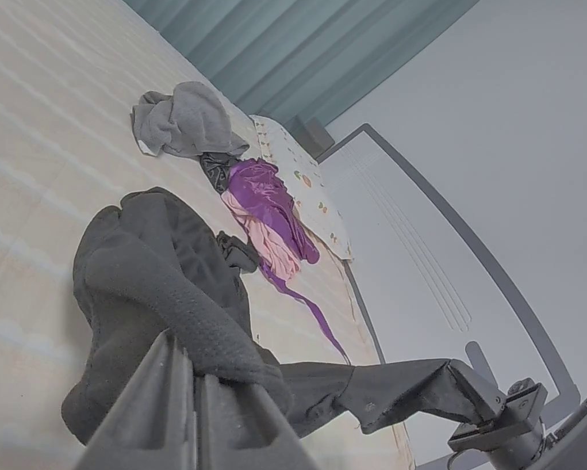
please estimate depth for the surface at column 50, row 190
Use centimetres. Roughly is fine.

24 cm

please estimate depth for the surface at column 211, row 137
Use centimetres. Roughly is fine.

58 cm

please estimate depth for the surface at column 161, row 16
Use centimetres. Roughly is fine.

118 cm

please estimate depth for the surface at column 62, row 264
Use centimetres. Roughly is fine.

23 cm

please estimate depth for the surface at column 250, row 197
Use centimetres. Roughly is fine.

63 cm

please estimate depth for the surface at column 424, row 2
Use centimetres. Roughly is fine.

145 cm

